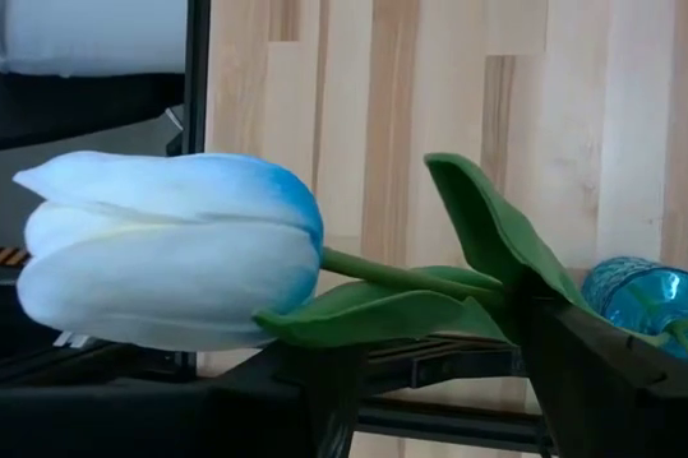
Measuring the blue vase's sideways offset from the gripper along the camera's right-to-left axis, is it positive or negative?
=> Negative.
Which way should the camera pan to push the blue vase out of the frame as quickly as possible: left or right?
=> Left.
